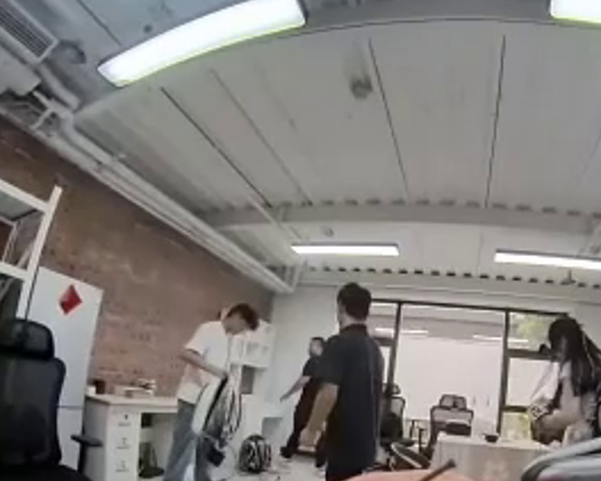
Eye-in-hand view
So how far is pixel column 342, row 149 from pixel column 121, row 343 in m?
2.42 meters
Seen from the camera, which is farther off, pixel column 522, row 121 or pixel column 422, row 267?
Pixel column 422, row 267
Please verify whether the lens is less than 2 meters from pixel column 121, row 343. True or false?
False
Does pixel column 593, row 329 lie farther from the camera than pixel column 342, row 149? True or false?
True
